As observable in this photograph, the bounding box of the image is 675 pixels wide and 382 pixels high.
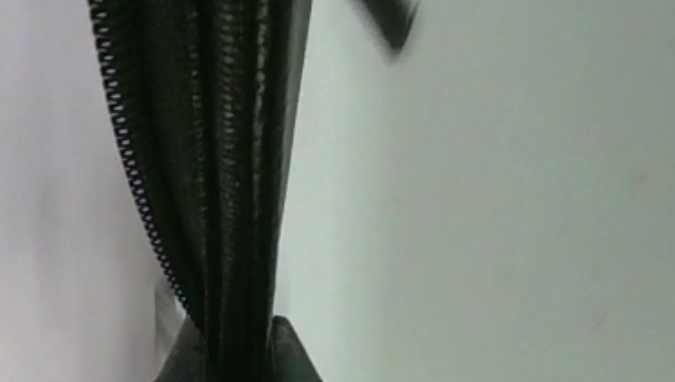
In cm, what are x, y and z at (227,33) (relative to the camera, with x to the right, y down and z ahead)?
(-1.1, -1.6, 7.9)

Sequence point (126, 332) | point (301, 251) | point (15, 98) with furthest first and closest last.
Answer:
point (126, 332)
point (15, 98)
point (301, 251)

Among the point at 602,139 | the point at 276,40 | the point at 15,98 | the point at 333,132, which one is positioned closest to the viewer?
the point at 276,40

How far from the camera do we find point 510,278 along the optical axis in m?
0.344

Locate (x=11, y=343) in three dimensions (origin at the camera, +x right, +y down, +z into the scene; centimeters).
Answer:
(-35.6, 16.5, 80.1)

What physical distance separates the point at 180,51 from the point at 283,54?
1.1 centimetres

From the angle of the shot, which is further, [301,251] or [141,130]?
[301,251]

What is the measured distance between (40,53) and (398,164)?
491mm

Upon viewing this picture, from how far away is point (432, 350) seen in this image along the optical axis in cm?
39.7

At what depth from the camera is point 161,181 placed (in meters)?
0.091

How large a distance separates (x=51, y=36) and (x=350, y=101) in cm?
43.2

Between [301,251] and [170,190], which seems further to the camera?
[301,251]

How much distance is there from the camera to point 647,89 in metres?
0.278

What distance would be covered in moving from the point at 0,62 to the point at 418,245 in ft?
1.727

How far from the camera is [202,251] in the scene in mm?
98

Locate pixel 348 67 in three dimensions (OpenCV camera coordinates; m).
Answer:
(0.004, -0.071, 0.457)

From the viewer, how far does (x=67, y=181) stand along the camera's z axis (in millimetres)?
795

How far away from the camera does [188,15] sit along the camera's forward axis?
79 mm

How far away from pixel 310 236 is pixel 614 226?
0.252 meters

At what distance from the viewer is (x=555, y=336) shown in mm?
320

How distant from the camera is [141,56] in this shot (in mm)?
83

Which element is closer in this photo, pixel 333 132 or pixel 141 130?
pixel 141 130

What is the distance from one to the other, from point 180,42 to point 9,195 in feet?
2.498
